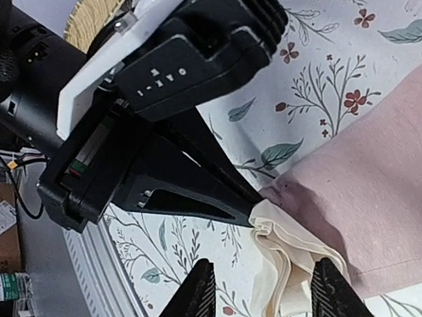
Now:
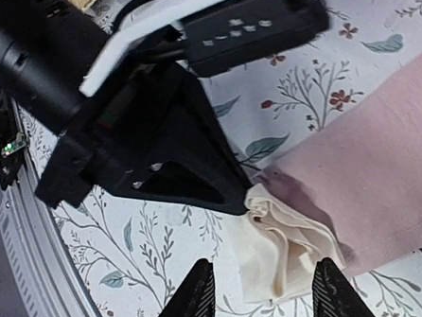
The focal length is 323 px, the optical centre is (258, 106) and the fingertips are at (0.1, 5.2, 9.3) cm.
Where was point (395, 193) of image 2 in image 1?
[409, 214]
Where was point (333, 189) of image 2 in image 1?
[343, 205]
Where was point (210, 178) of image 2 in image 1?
[205, 200]
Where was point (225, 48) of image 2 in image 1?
[157, 98]
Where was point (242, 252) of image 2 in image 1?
[255, 262]
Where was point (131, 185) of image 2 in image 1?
[137, 205]
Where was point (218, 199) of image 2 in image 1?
[224, 214]
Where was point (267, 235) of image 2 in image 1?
[271, 254]
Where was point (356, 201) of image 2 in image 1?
[366, 219]
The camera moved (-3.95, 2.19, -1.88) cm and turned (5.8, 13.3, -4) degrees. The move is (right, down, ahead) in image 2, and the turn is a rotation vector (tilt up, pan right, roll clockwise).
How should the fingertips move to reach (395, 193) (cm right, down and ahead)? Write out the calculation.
In image 1: (409, 214)
Lens distortion: significant, but it mostly cancels in the depth
Corrected for the turn = (409, 214) rotated by (-5.8, -13.3, 4) degrees = (321, 250)
Disparity in x = 321 - 395 = -74 px
Pixels from centre = 321 - 258 = 63 px
Depth = (focal length · move right - pixels from centre · move ahead) / disparity = (323 · (-3.95) - 63 · (-1.88)) / (-74) = (-1275.85 - (-118.44)) / (-74) = -1157.41 / (-74) = 15.6 cm
Right of the camera ≈ 7.3 cm
Down from the camera ≈ 4.6 cm
Offset = (right, down, depth) - fingertips = (7.3, 4.6, 15.6) - (0.1, 5.2, 9.3) = (7.2, -0.6, 6.3) cm
Between the fingers? no
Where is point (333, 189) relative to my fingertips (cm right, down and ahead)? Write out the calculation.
In image 1: (343, 205)
Lens distortion: small
Corrected for the turn = (343, 205) rotated by (-5.8, -13.3, 4) degrees = (260, 242)
Disparity in x = 260 - 333 = -73 px
Pixels from centre = 260 - 258 = 2 px
Depth = (focal length · move right - pixels from centre · move ahead) / disparity = (323 · (-3.95) - 2 · (-1.88)) / (-73) = (-1275.85 - (-3.76)) / (-73) = -1272.09 / (-73) = 17.4 cm
Right of the camera ≈ 4.2 cm
Down from the camera ≈ 4.7 cm
Offset = (right, down, depth) - fingertips = (4.2, 4.7, 17.4) - (0.1, 5.2, 9.3) = (4.1, -0.5, 8.1) cm
Between the fingers? no
